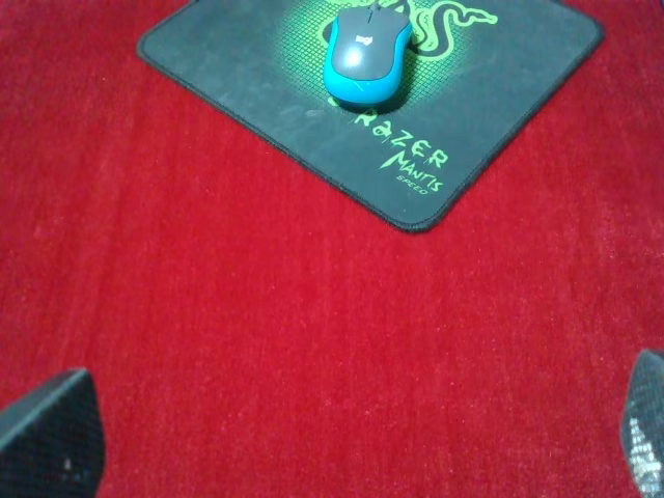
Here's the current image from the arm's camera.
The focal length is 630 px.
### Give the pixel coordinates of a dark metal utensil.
This image doesn't seem to have a dark metal utensil in it.

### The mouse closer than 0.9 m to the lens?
yep

